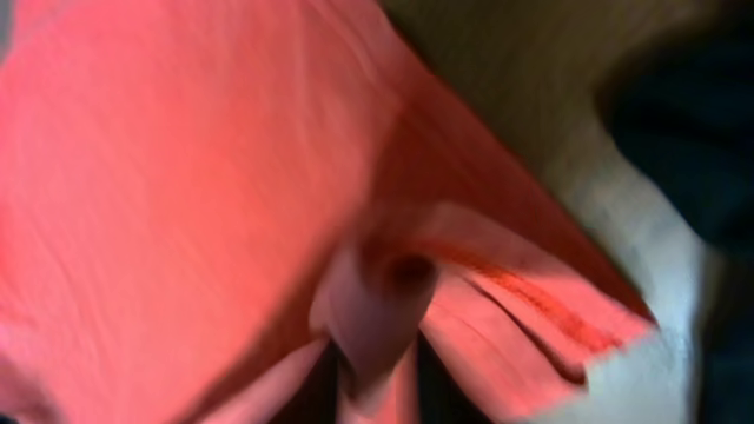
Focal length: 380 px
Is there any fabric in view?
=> Yes, there is fabric in view.
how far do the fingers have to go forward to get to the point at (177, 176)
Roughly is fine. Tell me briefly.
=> About 13 cm.
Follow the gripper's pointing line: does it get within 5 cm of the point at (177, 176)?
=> no
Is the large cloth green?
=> No, it's coral red.
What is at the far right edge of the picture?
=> It is something very dark, nearly black, and too blurry to identify for certain.
